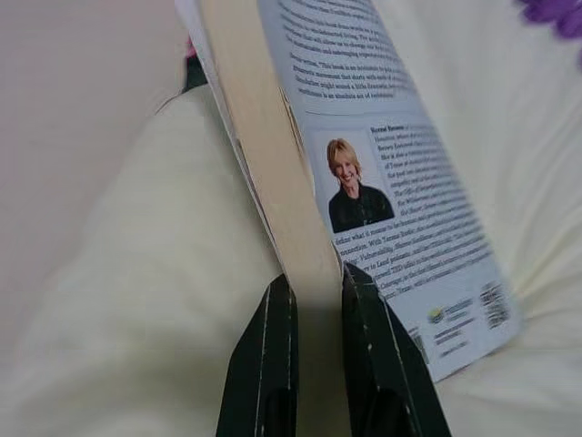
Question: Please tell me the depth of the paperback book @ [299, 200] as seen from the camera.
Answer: 9.8 cm.

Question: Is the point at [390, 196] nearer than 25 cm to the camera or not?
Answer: Yes.

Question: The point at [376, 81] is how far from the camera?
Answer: 17.1 cm.

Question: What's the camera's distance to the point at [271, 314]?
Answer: 8.4 cm.

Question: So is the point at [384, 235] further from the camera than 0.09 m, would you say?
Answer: Yes.

